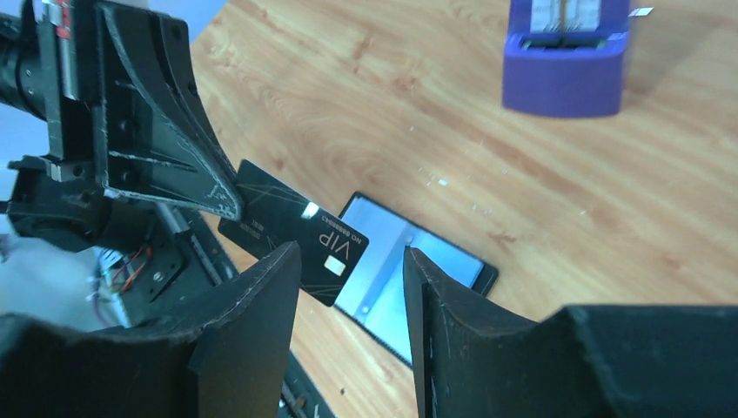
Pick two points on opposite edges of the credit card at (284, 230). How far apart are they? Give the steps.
Physical span ≈ 7.1 cm
Opposite edges: (245, 206), (350, 273)
Span in the image = √((350 − 245)² + (273 − 206)²) = 125 px
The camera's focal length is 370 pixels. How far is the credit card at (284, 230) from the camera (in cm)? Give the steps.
Depth = focal length × physical span ÷ span in the image = 370 × 7.1 ÷ 125 = 21.0 cm
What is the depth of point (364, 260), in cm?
33.9
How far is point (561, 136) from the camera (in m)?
0.310
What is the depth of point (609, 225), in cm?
27.4
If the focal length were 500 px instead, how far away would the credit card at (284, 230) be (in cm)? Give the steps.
Depth = focal length × physical span ÷ span in the image = 500 × 7.1 ÷ 125 = 28.4 cm
